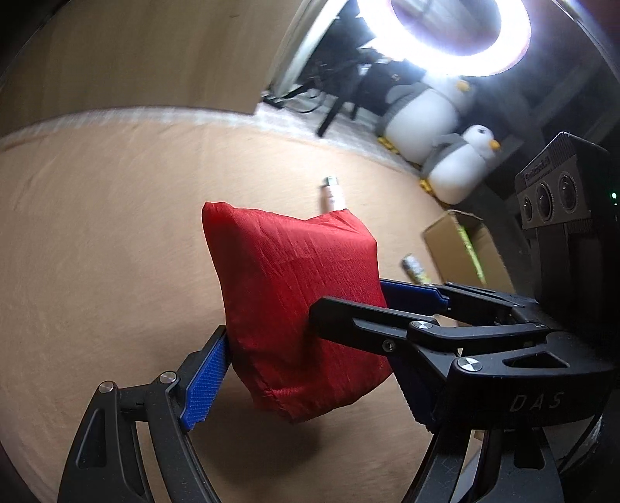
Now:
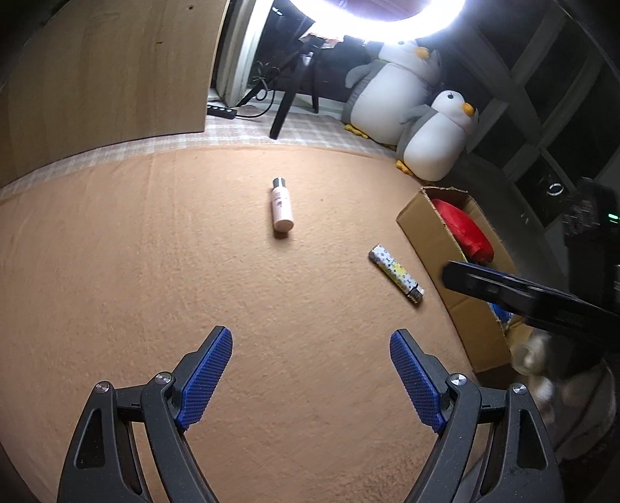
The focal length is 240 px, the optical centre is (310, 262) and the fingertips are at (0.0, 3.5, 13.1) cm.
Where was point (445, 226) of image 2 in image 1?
[467, 247]
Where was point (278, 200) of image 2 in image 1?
[331, 198]
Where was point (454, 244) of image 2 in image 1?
[473, 263]
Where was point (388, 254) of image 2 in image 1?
[418, 264]
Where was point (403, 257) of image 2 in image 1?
[427, 268]
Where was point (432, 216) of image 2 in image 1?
[457, 236]
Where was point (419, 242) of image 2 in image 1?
[441, 257]
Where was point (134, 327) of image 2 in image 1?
[182, 301]
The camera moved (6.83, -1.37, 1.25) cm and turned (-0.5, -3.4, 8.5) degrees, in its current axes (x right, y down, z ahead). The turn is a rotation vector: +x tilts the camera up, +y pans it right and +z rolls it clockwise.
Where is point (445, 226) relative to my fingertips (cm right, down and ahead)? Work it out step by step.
In image 1: (467, 247)
Lens distortion: too large to triangulate
Estimated depth ~ 27.2 cm
Right of the camera ~ 17.4 cm
Down from the camera ~ -4.7 cm
Offset = (right, down, depth) - fingertips = (17.4, -4.7, 27.2) - (0.0, 3.5, 13.1) = (17.4, -8.2, 14.1) cm
Between the fingers? no
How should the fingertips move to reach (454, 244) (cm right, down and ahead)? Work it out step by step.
In image 1: (473, 263)
Lens distortion: too large to triangulate
Estimated depth ~ 26.4 cm
Right of the camera ~ 18.2 cm
Down from the camera ~ -2.4 cm
Offset = (right, down, depth) - fingertips = (18.2, -2.4, 26.4) - (0.0, 3.5, 13.1) = (18.2, -5.9, 13.3) cm
Between the fingers? no
